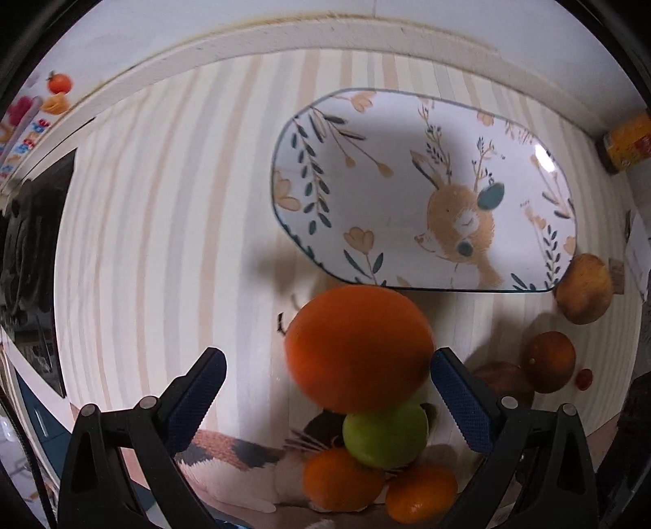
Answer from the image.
Between the green apple at pixel (385,433) and the point at (336,417), the one closer to the camera is the green apple at pixel (385,433).
In camera coordinates, the empty deer-pattern oval plate at pixel (407,130) has a depth of 17.1 centimeters.
From the lens, the orange at pixel (358,348) is about 11.0 centimeters away.
The segment joining the empty deer-pattern oval plate at pixel (407,130) and the point at (120,240) has a length of 28.8 centimeters.
The camera sees the point at (280,202) at a depth of 15.3 centimeters.
From the viewpoint of this photo, the point at (187,469) is 17.5 centimeters away.
